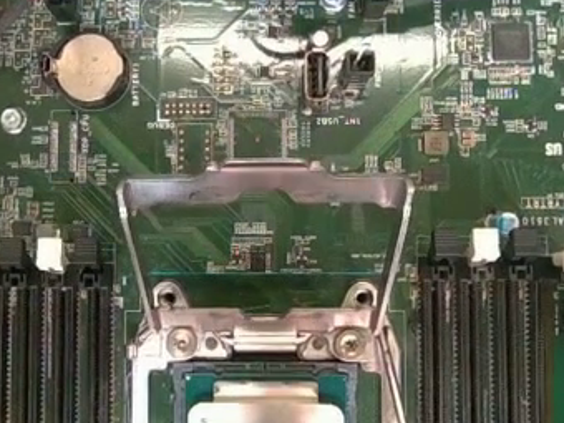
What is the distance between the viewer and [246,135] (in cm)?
19.2

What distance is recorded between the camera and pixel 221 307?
187mm

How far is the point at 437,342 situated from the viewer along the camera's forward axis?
187 mm

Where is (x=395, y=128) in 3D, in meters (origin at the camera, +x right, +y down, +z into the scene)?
(0.033, -0.024, 0.194)

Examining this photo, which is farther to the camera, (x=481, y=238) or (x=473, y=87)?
(x=473, y=87)

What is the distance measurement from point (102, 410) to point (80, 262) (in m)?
0.043

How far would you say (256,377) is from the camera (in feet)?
0.581

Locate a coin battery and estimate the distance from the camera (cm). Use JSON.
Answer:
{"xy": [85, 68], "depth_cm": 18.6}

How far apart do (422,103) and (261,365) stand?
0.088m

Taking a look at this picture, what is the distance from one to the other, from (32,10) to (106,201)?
0.062m

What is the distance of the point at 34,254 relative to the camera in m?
0.176

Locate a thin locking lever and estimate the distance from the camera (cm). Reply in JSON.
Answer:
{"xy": [402, 417], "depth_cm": 18.5}

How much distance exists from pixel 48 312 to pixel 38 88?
0.217 feet

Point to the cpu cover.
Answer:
(264,183)

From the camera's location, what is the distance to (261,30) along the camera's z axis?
7.68 inches

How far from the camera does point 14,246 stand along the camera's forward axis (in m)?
0.172

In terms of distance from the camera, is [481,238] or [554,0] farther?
[554,0]

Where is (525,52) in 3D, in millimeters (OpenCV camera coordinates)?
(70, -46, 197)

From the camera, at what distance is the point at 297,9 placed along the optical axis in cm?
19.7
